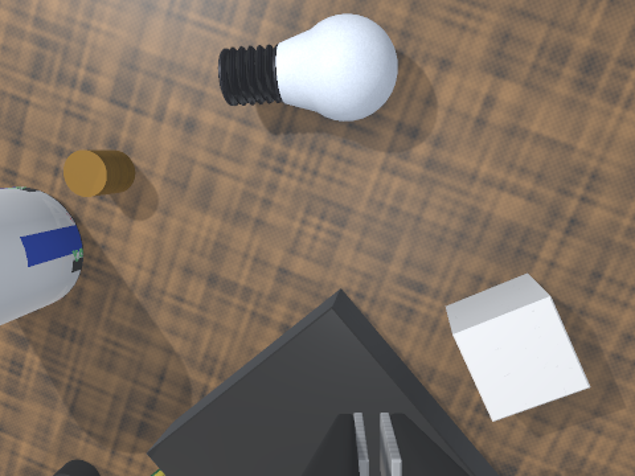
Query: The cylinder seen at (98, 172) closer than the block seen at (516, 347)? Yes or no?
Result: no
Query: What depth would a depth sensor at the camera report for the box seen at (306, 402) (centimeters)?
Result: about 24.4 centimetres
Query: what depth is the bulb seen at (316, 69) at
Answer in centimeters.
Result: about 21.0 centimetres
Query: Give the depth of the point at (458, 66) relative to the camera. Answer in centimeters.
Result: about 24.0 centimetres
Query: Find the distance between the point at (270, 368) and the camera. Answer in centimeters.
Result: about 24.4 centimetres
